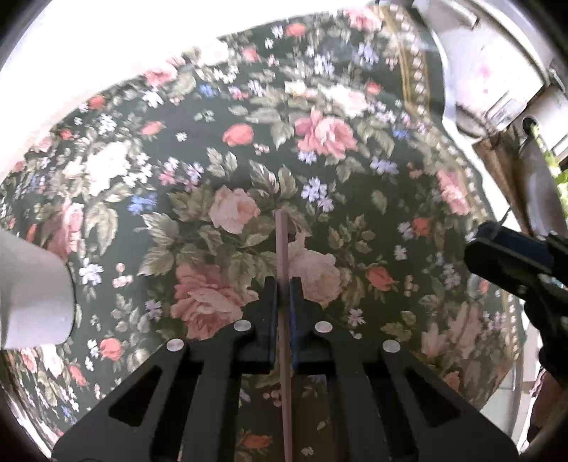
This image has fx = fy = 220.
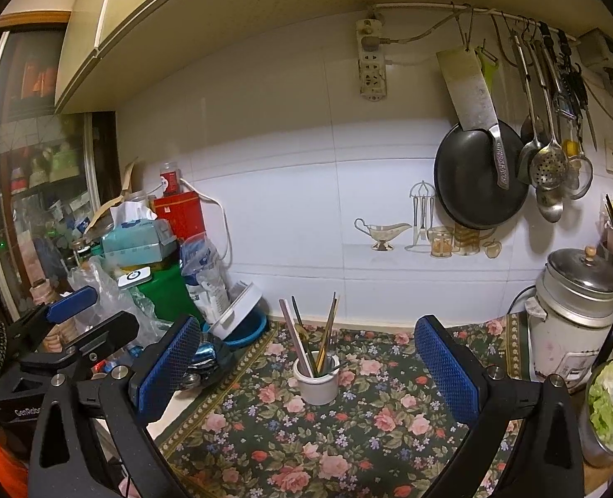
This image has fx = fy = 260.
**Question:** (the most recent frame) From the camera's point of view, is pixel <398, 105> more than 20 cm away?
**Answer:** Yes

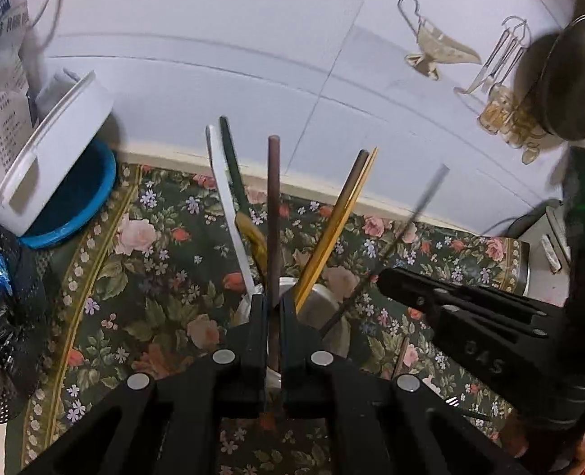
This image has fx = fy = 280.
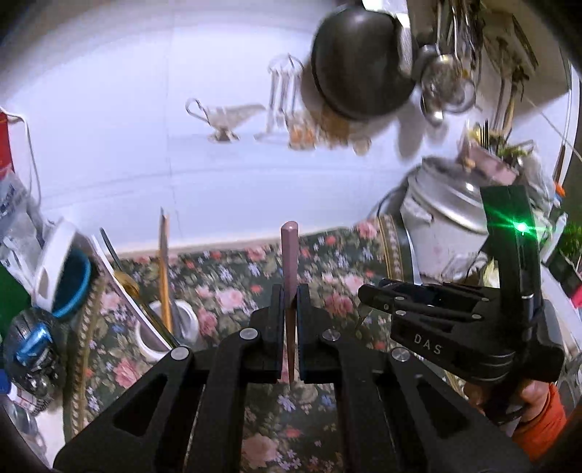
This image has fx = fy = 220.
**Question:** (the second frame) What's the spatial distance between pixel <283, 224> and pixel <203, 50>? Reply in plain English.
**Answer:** In the real scene, pixel <283, 224> and pixel <203, 50> are separated by 55.4 cm, point to point.

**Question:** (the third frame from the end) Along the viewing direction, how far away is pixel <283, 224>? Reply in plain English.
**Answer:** Looking through the camera, pixel <283, 224> is about 65.6 cm away.

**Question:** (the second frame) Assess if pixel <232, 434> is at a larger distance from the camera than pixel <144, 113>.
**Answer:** No

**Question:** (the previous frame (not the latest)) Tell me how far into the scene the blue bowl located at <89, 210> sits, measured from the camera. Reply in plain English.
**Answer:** Seen from the camera, the blue bowl located at <89, 210> lies at a depth of 22.7 cm.

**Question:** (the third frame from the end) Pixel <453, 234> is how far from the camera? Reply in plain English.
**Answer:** Pixel <453, 234> appears at a camera distance of 51.8 cm.

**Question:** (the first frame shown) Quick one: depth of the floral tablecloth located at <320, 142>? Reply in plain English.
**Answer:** From where the picture was taken, the floral tablecloth located at <320, 142> is about 17.5 cm away.

